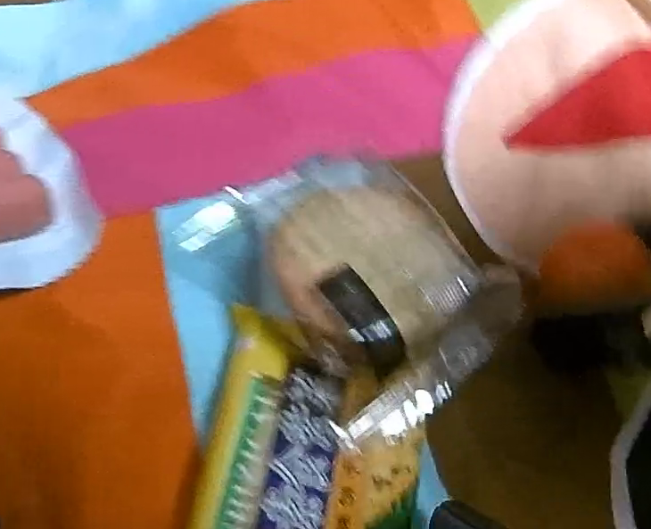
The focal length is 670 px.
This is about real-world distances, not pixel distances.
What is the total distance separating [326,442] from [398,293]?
0.039m

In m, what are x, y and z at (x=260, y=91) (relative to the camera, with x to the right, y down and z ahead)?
(-0.019, -0.054, 0.204)

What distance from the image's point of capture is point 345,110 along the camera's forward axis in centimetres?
20.5

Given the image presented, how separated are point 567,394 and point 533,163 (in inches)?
3.09

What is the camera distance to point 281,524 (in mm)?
139

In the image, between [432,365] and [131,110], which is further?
[131,110]

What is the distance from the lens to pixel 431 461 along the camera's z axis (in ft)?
0.553

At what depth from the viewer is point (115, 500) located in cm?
14.3

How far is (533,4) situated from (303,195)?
0.462 ft

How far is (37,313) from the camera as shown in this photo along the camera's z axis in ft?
0.523

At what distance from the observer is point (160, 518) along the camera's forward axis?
143 mm

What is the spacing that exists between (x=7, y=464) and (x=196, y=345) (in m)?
0.056

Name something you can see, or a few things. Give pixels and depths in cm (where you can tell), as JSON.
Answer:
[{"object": "small orange", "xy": [595, 263], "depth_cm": 17.9}, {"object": "yellow-and-blue wafer packet", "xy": [296, 500], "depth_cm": 14.3}, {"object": "clear-wrapped round cracker", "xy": [372, 268]}]

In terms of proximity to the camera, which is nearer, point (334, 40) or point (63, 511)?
point (63, 511)

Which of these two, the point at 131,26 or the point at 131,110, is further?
the point at 131,26

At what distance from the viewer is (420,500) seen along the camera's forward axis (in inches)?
6.18

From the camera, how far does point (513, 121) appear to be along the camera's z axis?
0.725 ft

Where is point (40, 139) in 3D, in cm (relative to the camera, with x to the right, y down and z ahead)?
(-8.4, -3.9, 18.5)
